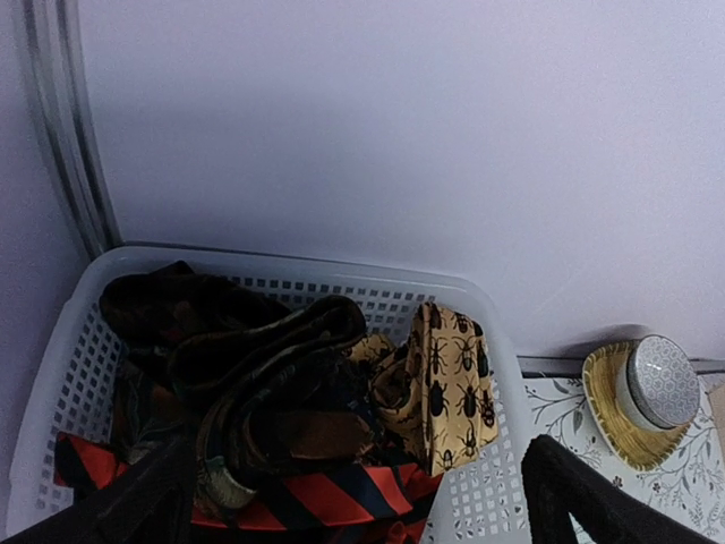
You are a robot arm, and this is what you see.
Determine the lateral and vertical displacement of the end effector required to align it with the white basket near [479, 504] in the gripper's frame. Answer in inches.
Move the gripper 3.6 inches to the right and 7.4 inches down.

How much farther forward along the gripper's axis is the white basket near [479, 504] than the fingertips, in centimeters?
It's 8.5 centimeters.

